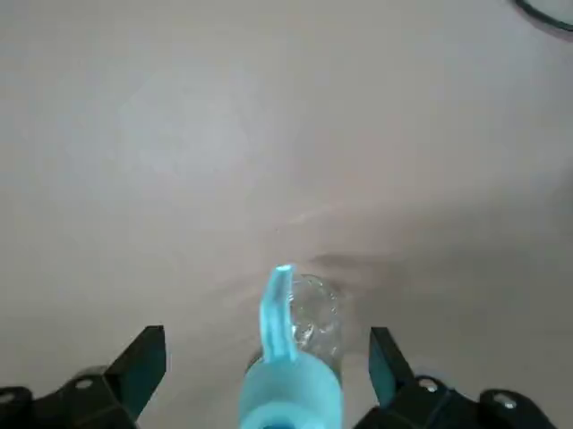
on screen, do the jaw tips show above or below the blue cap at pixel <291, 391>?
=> above
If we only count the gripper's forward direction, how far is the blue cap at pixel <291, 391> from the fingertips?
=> 29mm
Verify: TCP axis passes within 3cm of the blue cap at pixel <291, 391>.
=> no
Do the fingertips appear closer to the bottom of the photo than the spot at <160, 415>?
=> no
